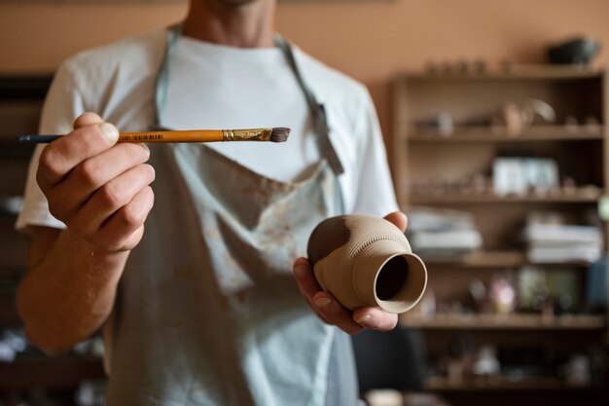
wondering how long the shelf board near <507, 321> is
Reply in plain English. My estimate is 0.67 m.
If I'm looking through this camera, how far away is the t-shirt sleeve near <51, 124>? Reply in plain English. Roughly 1.21 m from the viewpoint.
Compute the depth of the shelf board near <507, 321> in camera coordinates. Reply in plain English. 3.28 m, roughly.
